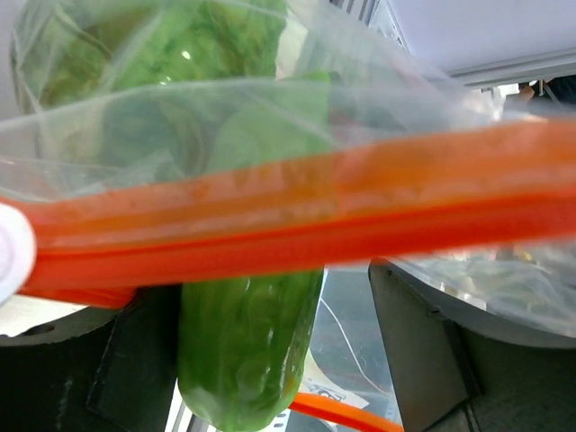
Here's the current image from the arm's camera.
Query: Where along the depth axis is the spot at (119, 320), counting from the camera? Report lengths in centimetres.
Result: Depth: 8.0 centimetres.
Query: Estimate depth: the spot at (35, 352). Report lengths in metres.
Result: It's 0.053 metres away.
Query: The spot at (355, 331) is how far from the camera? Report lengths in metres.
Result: About 0.547 metres from the camera.
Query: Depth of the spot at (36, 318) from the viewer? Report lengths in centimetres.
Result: About 21.0 centimetres.
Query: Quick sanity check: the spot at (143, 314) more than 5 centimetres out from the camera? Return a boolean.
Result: True
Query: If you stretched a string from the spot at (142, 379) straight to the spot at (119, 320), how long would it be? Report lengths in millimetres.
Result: They're about 23 millimetres apart.
